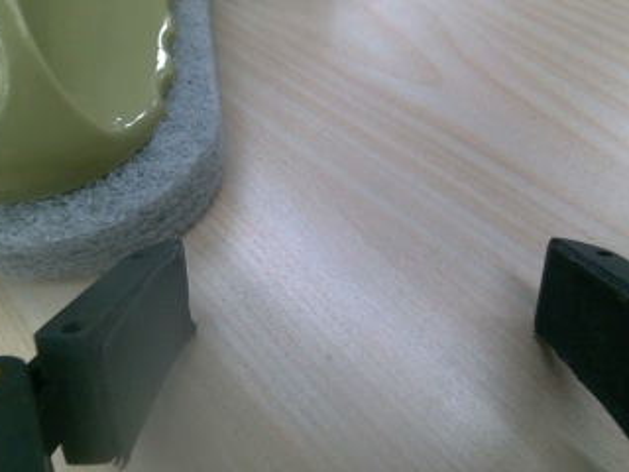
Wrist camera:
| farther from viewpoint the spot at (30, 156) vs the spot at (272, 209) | the spot at (272, 209) |
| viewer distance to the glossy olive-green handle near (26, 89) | 80mm |
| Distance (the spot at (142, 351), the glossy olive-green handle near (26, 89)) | 54mm |
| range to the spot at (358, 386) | 94mm |
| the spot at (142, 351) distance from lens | 68mm |
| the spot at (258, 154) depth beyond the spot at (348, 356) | 27mm |
